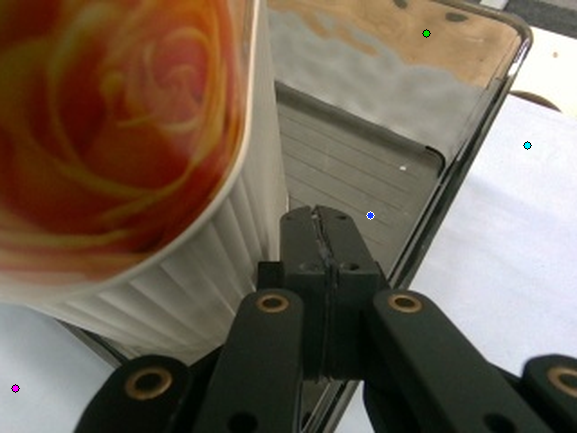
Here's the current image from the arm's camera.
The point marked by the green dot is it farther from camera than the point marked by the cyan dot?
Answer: nope
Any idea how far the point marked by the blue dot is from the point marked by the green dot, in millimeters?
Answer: 79mm
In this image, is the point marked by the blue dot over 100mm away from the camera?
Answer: yep
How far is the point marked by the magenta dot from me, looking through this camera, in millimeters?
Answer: 155mm
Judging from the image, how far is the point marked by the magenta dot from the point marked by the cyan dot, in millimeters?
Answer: 256mm
